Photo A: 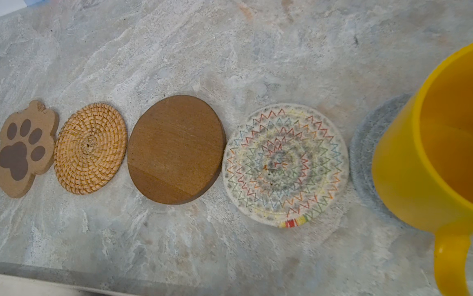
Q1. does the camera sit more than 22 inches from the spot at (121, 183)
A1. No.

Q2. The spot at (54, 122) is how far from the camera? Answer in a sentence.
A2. I'd say 13.2 inches.

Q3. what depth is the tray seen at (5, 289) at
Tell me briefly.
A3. Estimated at 11.1 inches.

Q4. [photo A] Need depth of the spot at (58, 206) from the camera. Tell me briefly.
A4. Looks like 11.9 inches.

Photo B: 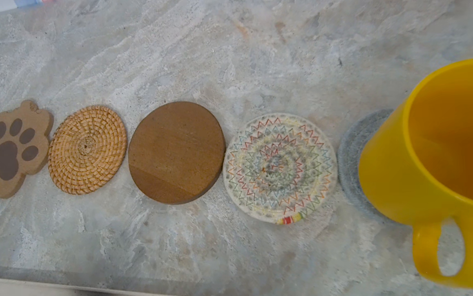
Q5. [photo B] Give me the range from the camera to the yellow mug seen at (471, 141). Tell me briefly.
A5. Roughly 9.2 inches.

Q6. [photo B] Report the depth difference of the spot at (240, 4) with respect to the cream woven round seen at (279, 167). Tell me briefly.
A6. Looks like 3.4 inches.

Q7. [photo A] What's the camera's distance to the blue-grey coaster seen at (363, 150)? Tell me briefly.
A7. About 9.4 inches from the camera.

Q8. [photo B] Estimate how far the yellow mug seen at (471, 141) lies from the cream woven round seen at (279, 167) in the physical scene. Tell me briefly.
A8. About 5.6 inches apart.

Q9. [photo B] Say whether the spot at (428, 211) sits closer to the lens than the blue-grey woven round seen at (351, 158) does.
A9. Yes.

